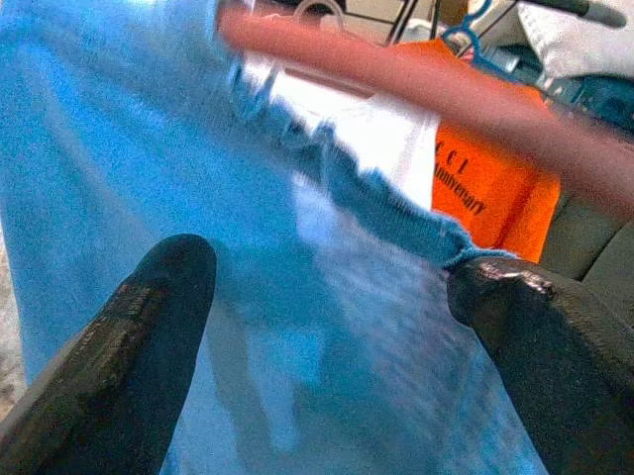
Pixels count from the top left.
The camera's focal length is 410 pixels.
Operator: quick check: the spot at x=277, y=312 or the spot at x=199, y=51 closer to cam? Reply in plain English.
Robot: The spot at x=199, y=51, by the look of it.
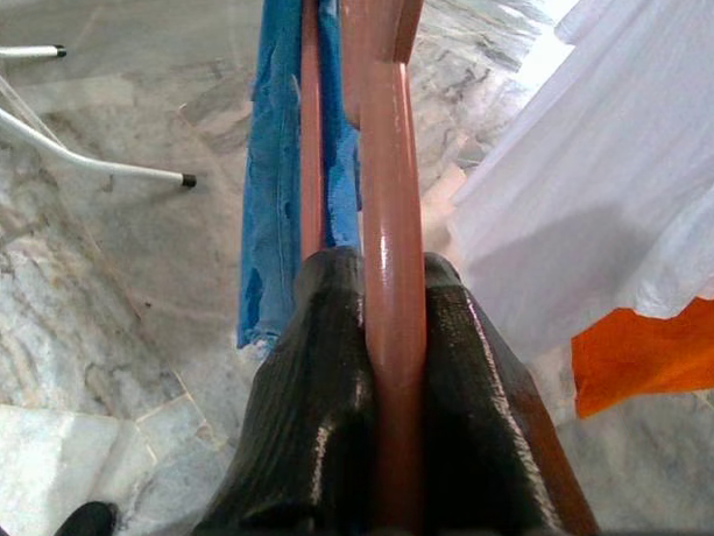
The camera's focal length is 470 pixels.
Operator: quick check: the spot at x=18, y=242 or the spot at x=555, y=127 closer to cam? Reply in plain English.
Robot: The spot at x=555, y=127, by the look of it.
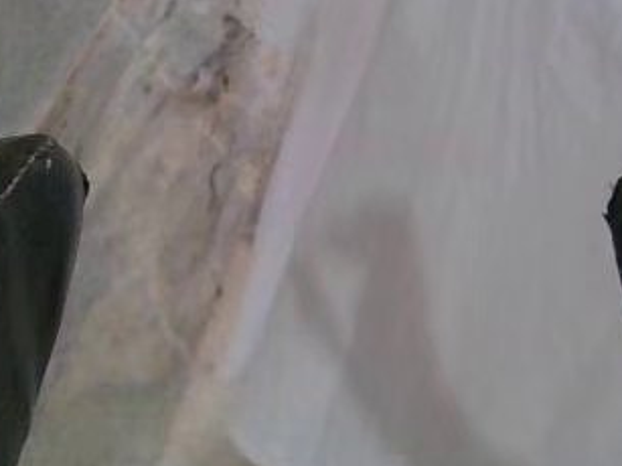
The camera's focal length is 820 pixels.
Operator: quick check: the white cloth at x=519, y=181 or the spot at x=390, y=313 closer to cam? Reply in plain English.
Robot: The white cloth at x=519, y=181, by the look of it.
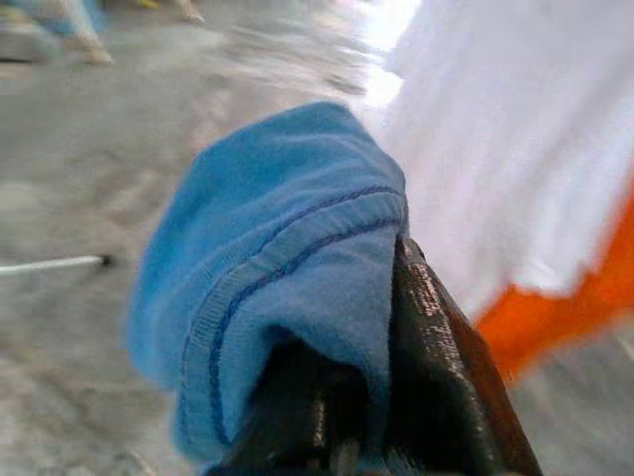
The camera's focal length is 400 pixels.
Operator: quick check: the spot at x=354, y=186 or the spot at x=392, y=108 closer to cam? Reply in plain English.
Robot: The spot at x=354, y=186, by the look of it.
